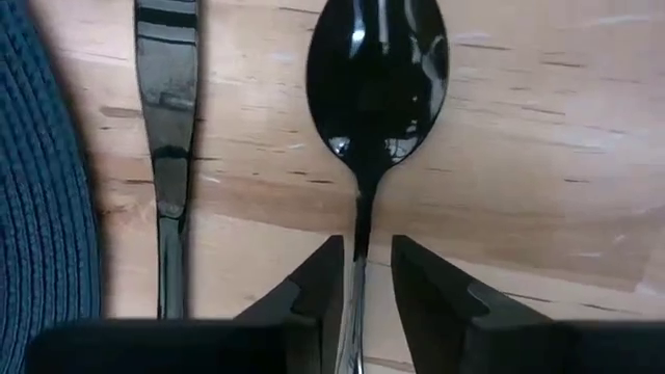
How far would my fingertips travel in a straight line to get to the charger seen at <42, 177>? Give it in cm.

approx 11.7 cm

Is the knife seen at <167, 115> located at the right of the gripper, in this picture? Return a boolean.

false

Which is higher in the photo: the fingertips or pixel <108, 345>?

The fingertips are higher in the photo.

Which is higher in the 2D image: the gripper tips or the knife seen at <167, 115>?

The knife seen at <167, 115> is higher in the 2D image.

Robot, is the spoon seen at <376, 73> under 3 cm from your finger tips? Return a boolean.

false

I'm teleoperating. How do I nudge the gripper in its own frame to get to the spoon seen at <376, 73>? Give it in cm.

You'd move 0.2 cm right, 5.3 cm up and 0.8 cm forward.

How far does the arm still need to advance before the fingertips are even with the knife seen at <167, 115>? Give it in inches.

Around 0.7 in forward.

